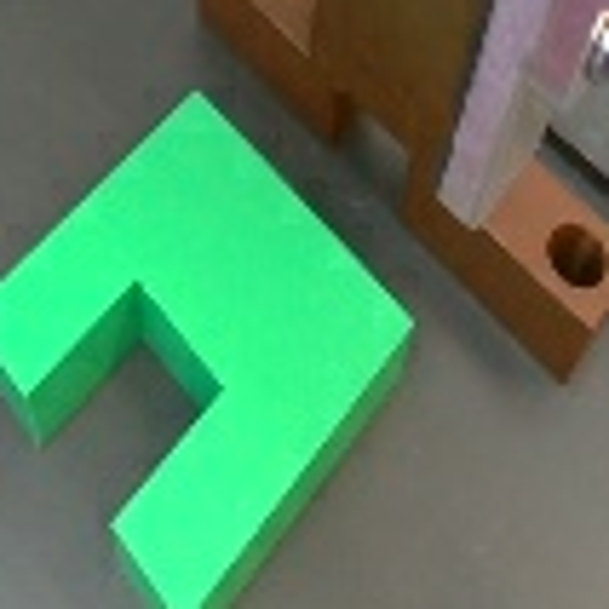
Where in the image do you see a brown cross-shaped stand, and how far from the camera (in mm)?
[422, 60], 285 mm

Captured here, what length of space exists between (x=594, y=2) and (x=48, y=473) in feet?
0.74

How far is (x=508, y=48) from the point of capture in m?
0.12

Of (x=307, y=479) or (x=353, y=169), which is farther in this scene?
(x=353, y=169)

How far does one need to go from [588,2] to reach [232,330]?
18.4cm

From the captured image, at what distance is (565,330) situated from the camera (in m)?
0.30

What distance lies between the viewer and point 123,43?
36.0cm

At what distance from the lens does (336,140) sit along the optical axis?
0.35 metres

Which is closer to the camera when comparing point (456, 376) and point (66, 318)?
point (66, 318)

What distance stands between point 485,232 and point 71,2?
18.5 centimetres

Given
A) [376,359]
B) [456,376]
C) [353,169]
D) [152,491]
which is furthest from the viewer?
[353,169]

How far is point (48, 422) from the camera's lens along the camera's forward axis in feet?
0.95

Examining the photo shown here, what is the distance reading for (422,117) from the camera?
0.981 ft

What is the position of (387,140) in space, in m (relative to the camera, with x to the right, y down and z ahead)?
(0.032, -0.048, 0.352)

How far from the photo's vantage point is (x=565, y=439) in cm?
31.3

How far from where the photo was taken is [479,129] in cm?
13.0

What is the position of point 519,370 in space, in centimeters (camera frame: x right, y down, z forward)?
(7.3, 1.6, 32.1)

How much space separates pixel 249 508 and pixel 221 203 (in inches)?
3.09
